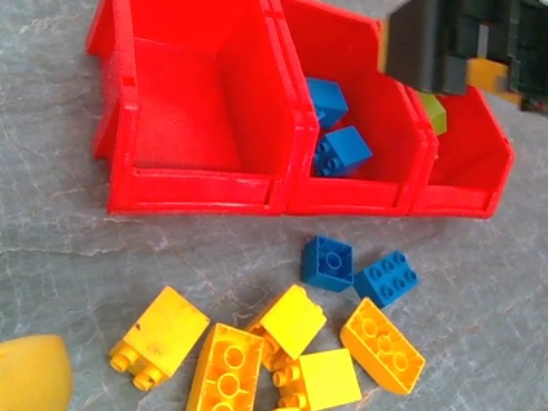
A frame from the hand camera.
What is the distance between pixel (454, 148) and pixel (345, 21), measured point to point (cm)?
They're about 18 cm apart.
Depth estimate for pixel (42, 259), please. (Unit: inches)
The camera is 12 in from pixel (42, 259).
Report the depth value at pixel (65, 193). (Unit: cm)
Approximately 32 cm.
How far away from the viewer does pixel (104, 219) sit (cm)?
Looks like 33 cm.
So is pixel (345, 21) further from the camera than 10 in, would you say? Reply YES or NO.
YES
